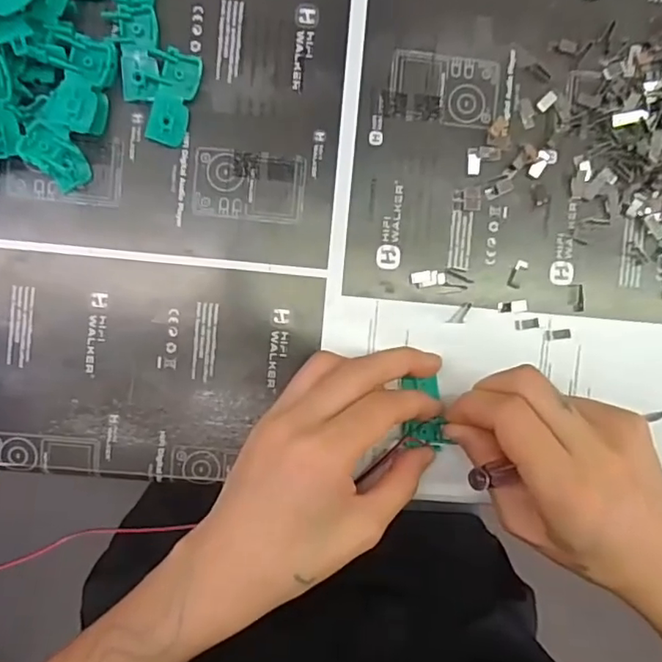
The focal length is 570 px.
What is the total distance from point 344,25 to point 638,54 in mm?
150

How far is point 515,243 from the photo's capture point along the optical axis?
0.30 m

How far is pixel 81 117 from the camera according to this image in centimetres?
26.2

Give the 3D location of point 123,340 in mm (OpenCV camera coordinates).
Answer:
(-105, 5, 279)

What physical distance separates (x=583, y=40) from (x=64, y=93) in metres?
0.26

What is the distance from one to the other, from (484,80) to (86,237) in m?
0.21

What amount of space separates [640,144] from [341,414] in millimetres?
210

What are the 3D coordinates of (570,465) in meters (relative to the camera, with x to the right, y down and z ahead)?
(0.099, 0.056, 0.244)

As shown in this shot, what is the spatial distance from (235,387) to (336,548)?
0.09 meters

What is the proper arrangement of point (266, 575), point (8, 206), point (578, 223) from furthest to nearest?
1. point (578, 223)
2. point (8, 206)
3. point (266, 575)

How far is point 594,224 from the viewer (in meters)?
0.31

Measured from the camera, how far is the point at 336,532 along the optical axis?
24.1 centimetres

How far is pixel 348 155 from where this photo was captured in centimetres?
29.4

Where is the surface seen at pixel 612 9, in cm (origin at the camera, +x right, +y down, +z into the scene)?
(14.2, -16.4, 31.1)

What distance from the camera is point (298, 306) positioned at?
291 millimetres

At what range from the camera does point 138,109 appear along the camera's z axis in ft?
0.93

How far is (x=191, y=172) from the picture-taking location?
0.932 feet

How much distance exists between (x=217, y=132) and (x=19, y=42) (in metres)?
0.09

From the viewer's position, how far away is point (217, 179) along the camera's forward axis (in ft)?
0.94

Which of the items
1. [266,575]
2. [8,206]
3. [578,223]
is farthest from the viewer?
[578,223]

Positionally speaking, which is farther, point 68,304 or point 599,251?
point 599,251

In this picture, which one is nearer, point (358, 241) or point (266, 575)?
point (266, 575)

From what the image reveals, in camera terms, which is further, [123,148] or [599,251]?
[599,251]
